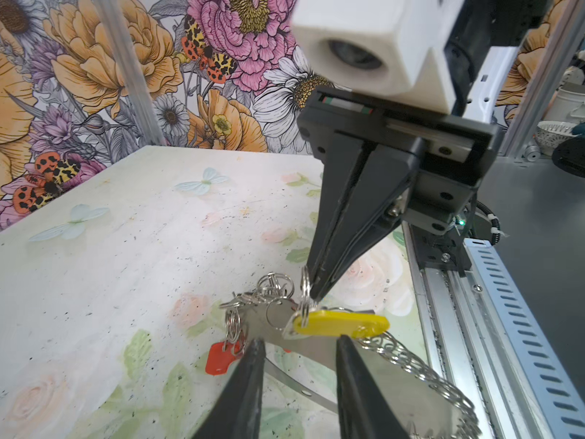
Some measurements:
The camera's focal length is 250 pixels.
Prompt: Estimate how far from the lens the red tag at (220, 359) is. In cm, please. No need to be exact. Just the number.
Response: 27

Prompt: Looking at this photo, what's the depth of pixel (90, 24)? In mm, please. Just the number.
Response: 604

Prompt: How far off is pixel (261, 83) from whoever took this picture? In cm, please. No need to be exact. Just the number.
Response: 65

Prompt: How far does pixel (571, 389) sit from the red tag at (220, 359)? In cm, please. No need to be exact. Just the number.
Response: 35

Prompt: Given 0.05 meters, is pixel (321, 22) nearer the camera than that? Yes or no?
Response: no

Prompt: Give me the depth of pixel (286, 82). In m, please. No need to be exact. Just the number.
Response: 0.64

